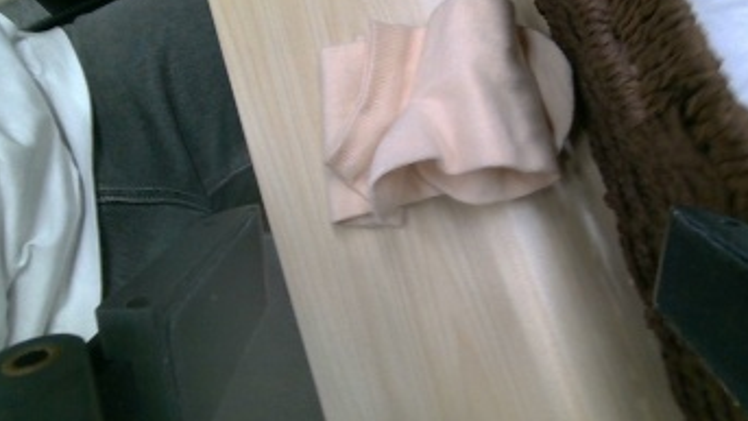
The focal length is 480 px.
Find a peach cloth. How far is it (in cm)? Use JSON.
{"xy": [448, 92], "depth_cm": 19.2}
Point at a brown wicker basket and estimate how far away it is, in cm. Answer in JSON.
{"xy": [679, 155], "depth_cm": 12.7}
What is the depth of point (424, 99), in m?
0.198
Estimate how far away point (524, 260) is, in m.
0.211
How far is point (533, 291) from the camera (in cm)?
20.8
